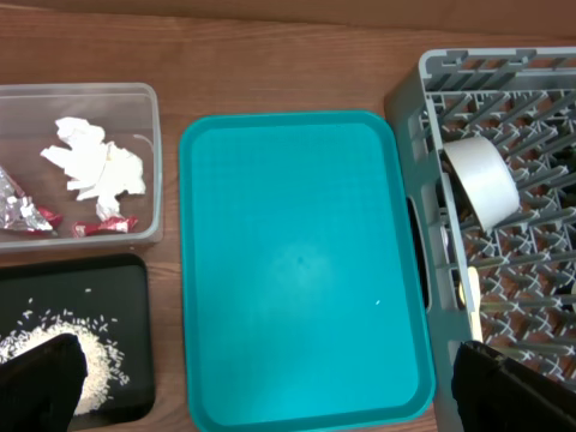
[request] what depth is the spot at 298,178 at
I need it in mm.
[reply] 542 millimeters
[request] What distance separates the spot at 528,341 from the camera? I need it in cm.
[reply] 52.6 centimeters
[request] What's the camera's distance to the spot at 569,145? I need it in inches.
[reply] 23.1 inches
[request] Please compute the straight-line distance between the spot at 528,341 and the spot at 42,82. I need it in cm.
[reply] 75.5 centimeters
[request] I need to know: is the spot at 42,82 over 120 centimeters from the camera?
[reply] No
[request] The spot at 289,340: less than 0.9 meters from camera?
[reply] Yes
